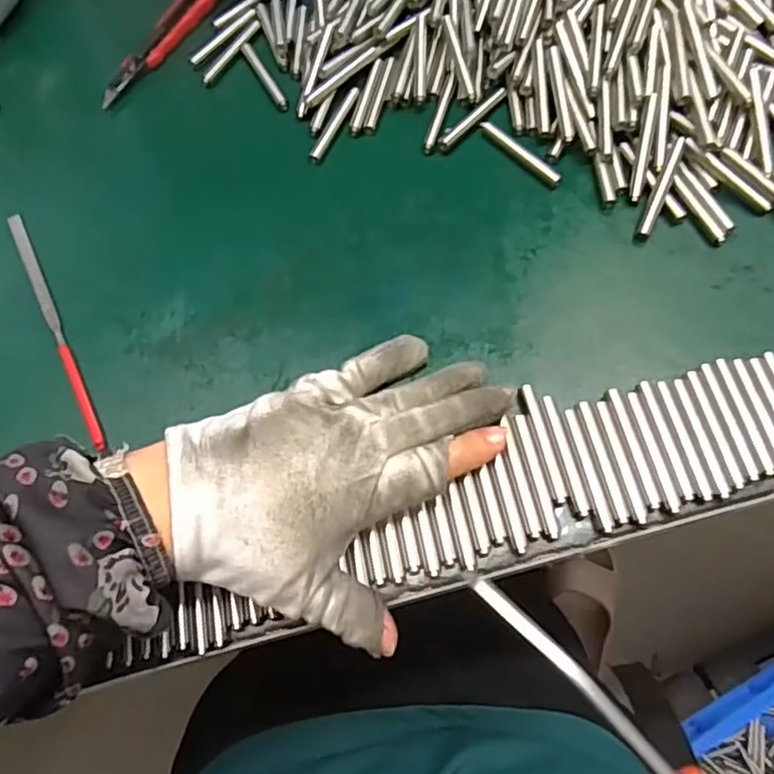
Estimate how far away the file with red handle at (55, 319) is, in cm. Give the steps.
Edges: (12, 215), (104, 453)
Actual size ≈ 13.6 cm
Size in the image = sqrt((104 - 12)^2 + (453 - 215)^2) = 255 px
Focal length ≈ 630 px
Depth = focal length * actual size / size in the image = 630 * 13.6 / 255 = 33.6 cm
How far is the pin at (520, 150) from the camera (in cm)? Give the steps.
Edges: (480, 123), (559, 184)
Actual size ≈ 5.8 cm
Size in the image = sqrt((559 - 480)^2 + (184 - 123)^2) = 100 px
Depth = focal length * actual size / size in the image = 630 * 5.8 / 100 = 36.5 cm
